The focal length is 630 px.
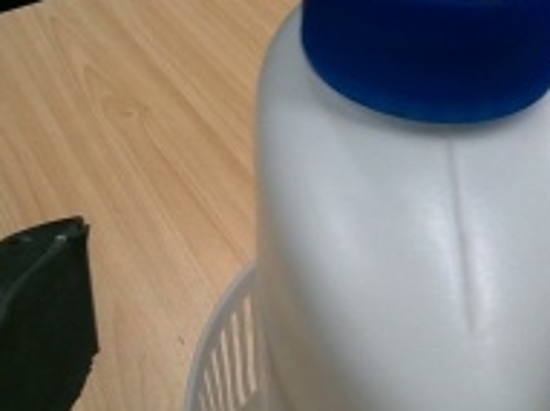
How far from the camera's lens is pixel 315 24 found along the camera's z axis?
0.081 metres

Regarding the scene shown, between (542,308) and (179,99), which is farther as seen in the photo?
(179,99)

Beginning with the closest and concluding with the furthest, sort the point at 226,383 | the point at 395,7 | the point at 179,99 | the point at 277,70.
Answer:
1. the point at 395,7
2. the point at 277,70
3. the point at 226,383
4. the point at 179,99

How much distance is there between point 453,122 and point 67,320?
0.057m

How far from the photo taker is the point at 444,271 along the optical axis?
74mm

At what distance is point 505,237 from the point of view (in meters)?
0.075

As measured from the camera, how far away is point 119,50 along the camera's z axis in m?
0.454

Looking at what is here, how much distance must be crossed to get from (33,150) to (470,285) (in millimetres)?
357

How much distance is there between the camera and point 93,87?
425mm

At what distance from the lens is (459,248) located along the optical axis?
0.244 ft

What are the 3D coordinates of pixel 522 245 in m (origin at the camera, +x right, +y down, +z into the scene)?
(0.030, 0.005, 0.075)

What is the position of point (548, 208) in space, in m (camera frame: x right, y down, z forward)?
(0.034, 0.000, 0.077)

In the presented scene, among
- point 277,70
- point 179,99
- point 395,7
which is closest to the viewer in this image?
point 395,7

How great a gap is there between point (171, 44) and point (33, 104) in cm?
10.7

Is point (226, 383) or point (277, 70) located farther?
point (226, 383)

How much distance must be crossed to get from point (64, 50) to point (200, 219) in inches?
7.72

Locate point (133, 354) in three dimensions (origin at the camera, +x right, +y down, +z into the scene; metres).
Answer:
(-0.065, 0.069, 0.290)

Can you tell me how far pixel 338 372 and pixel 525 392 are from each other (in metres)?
0.022

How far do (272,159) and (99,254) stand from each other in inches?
10.33

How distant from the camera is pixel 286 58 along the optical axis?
9.1 cm

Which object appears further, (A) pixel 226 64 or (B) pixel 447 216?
(A) pixel 226 64

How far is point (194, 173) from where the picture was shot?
14.51 inches

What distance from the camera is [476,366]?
70mm
